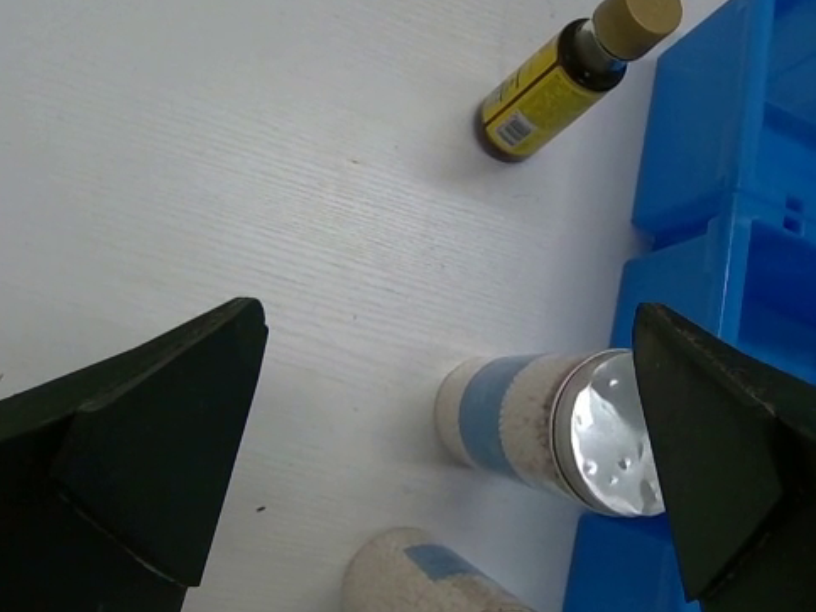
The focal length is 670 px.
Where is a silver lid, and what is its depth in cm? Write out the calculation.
Position in the image: (600, 425)
Endpoints: (584, 363), (617, 514)
Apparent size = sqrt((617 - 584)^2 + (514 - 363)^2) = 155 px
Real size ≈ 5.1 cm
Depth = focal length * real size / apparent size = 670 * 5.1 / 155 = 22.0 cm
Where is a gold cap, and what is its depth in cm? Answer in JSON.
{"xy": [637, 16], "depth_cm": 26.5}
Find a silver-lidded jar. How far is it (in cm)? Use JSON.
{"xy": [551, 421], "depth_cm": 23.2}
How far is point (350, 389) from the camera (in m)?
0.346
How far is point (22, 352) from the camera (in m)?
0.300
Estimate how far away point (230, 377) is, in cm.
13.1
